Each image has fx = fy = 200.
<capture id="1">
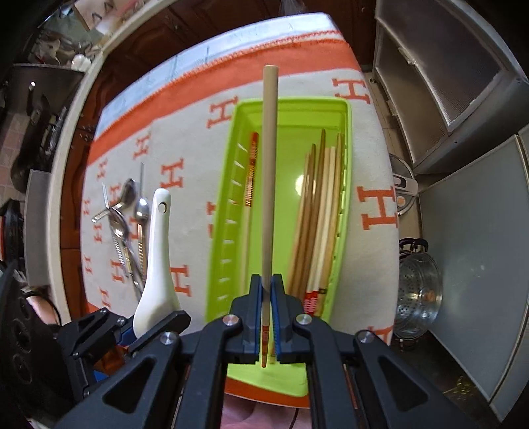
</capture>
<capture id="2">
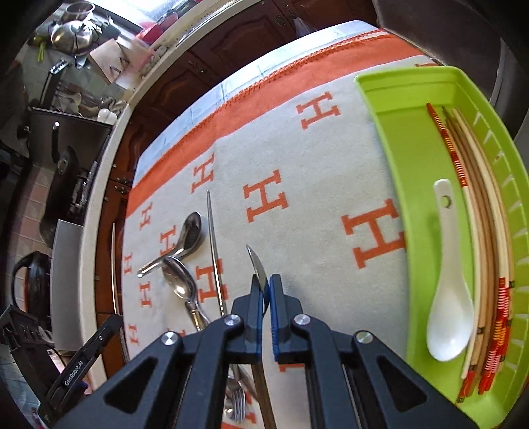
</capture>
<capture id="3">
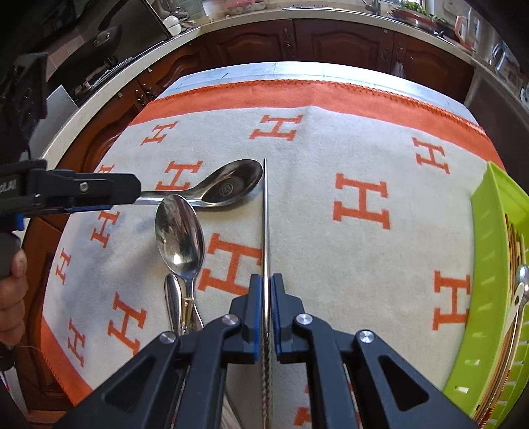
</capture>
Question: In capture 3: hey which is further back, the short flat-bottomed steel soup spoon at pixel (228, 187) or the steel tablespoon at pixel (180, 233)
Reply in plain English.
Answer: The short flat-bottomed steel soup spoon lies farther out.

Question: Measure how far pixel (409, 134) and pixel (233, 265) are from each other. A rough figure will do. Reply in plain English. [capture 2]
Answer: Looks like 8 inches.

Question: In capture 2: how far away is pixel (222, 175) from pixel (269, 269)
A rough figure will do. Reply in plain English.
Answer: About 5 inches, straight-line.

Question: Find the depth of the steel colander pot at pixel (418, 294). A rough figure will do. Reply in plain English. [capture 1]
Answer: Roughly 20 inches from the viewpoint.

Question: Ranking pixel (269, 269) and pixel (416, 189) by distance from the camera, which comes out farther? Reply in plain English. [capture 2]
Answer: Probably pixel (269, 269).

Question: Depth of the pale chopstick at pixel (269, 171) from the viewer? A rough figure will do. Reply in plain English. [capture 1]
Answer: Its depth is about 3 inches.

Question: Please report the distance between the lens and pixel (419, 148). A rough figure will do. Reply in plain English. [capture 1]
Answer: The camera is 21 inches from pixel (419, 148).

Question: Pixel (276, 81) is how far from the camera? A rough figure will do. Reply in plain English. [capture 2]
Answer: It's 10 inches away.

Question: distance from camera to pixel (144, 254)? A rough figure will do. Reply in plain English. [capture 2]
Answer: 13 inches, roughly.

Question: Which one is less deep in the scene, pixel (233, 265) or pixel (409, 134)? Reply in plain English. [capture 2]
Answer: It's pixel (409, 134).

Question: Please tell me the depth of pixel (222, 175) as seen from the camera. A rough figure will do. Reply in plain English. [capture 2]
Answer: It's roughly 10 inches from the lens.

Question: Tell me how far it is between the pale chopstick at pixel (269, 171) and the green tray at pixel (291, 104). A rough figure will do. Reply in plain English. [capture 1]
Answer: Just about 5 inches.

